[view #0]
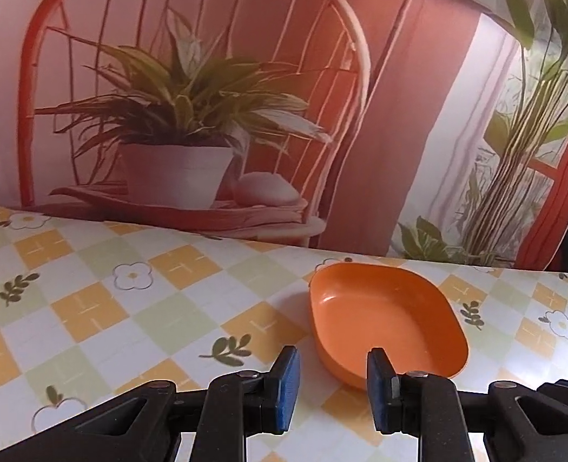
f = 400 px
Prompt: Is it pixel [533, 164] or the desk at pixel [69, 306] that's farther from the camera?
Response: pixel [533, 164]

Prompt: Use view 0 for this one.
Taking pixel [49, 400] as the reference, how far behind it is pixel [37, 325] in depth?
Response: 5.1cm

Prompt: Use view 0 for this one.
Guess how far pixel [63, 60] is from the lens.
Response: 35.3cm

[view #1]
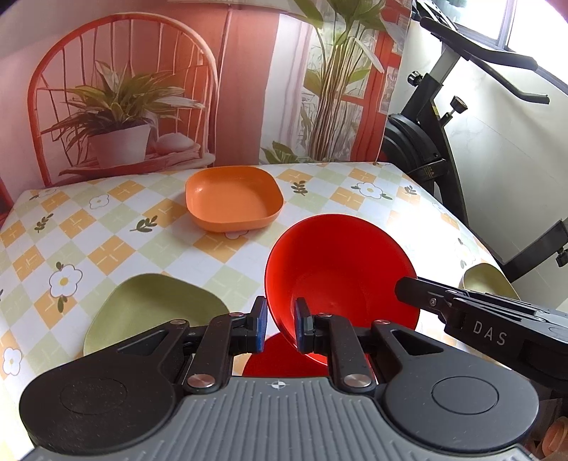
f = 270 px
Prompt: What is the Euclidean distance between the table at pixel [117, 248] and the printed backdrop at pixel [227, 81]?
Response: 39.5cm

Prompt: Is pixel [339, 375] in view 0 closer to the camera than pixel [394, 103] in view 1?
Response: yes

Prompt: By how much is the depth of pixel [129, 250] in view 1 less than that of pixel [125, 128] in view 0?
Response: 10.7cm

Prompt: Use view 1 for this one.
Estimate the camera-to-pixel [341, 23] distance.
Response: 45.3cm

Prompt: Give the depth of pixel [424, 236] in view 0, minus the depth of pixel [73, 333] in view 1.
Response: 40.0cm

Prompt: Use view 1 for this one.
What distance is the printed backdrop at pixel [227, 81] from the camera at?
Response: 48.0cm

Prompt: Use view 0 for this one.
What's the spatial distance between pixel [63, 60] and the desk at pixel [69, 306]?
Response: 24.9cm

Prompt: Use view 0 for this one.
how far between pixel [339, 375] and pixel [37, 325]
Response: 26.3cm

